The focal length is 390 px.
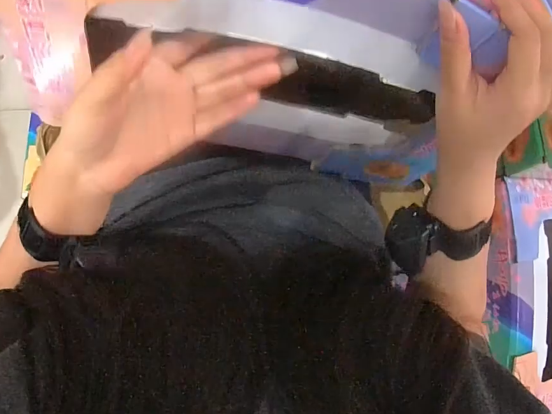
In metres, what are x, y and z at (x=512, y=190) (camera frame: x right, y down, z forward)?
(0.379, -0.024, 0.531)

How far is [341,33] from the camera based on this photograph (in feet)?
0.73

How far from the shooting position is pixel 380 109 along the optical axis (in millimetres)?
310

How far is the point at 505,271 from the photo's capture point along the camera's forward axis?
533 millimetres

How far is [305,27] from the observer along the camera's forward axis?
22.2cm

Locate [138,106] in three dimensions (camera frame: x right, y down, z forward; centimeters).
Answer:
(-8.9, -6.7, 23.9)

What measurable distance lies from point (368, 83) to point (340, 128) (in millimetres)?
53

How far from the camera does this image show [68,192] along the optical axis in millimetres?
239

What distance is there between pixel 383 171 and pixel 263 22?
0.706 feet

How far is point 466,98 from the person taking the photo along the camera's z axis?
21.6 cm

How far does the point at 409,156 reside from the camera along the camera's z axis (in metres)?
0.36

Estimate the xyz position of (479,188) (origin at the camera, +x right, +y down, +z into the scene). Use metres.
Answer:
(0.160, -0.014, 0.274)

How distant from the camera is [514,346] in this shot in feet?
1.63

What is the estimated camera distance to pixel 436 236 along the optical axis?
310mm
